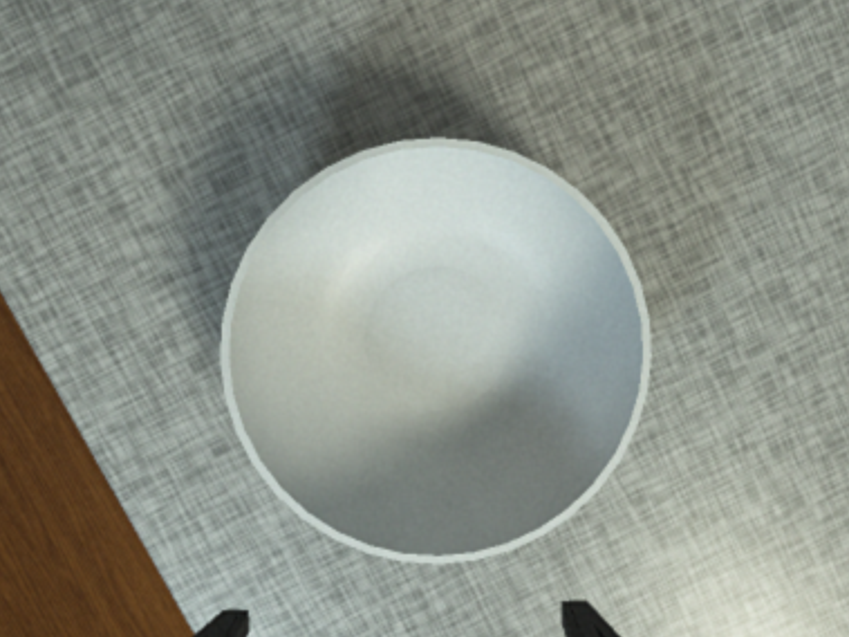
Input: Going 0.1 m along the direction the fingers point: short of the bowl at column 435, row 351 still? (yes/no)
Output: Yes.
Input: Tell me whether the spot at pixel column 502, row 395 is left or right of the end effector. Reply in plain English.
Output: To bring the tool in line with the spot at pixel column 502, row 395, nudge it right.
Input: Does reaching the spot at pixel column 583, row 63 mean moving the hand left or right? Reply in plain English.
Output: To center on the spot at pixel column 583, row 63, the arm must translate right.
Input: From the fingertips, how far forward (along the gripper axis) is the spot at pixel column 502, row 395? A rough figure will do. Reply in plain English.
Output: The spot at pixel column 502, row 395 lies ahead of the gripper tips, along the gripper axis, by 14 cm.
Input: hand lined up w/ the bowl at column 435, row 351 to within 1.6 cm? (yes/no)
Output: No.
